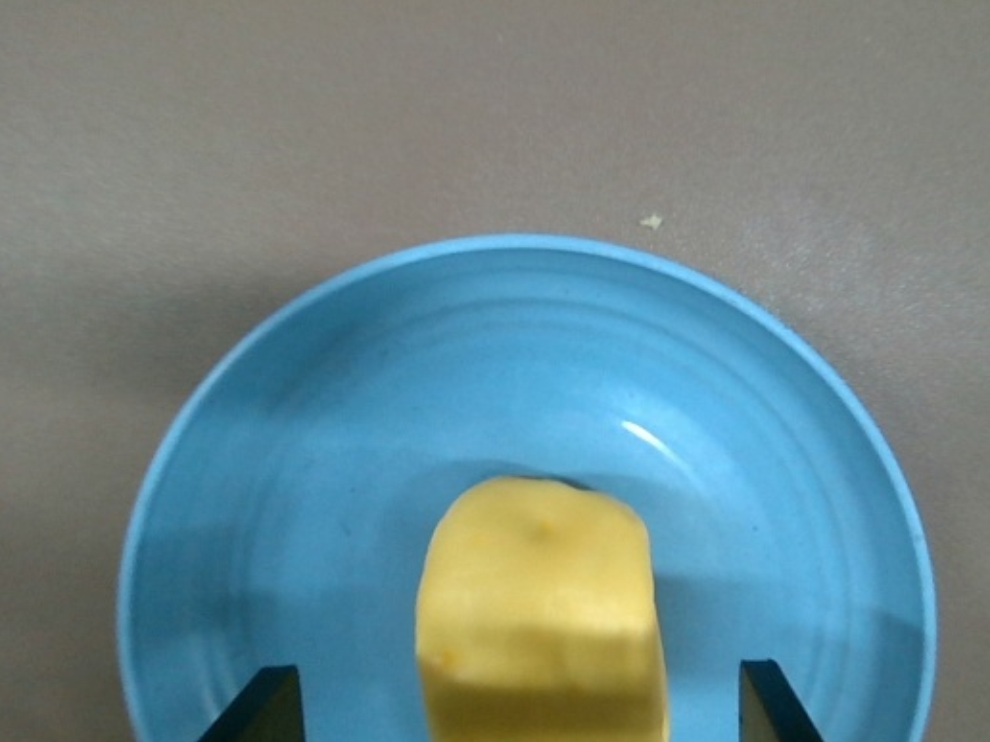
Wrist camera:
Prompt: Distance between end-effector fingertips and the potato seen at (538, 666), in m?
Response: approximately 0.014 m

